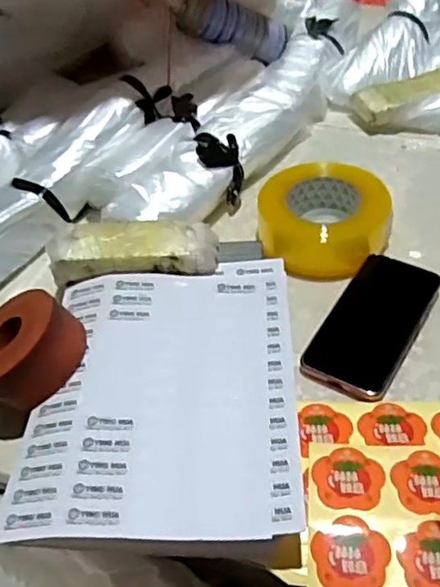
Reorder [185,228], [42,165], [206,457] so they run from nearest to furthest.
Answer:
[206,457], [185,228], [42,165]

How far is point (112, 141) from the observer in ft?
2.421

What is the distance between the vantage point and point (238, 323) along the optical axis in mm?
557

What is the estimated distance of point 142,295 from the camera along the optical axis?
581 mm

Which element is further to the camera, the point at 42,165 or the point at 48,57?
the point at 48,57

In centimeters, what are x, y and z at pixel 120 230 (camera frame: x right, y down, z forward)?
(-9.7, -6.1, 61.8)

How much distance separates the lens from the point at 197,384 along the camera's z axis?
514mm

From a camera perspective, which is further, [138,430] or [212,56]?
[212,56]

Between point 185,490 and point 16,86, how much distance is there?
0.673 metres

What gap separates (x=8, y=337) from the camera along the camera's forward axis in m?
0.525

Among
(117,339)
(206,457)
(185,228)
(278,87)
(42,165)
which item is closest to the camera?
(206,457)

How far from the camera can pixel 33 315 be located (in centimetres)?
52.9

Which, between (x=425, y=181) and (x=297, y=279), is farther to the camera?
(x=425, y=181)

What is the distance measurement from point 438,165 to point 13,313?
532mm

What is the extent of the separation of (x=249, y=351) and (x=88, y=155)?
332 mm

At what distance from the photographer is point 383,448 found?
0.491 metres

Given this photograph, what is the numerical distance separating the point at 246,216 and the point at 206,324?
0.707 feet

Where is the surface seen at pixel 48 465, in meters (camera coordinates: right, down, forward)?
(-0.128, 0.129, 0.466)

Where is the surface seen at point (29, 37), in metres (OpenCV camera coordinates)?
(-0.247, -0.331, 0.826)

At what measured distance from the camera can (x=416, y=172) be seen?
76.3 centimetres

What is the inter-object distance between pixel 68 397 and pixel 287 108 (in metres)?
0.470

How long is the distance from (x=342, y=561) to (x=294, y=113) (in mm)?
552

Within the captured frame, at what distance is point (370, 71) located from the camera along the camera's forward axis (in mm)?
857
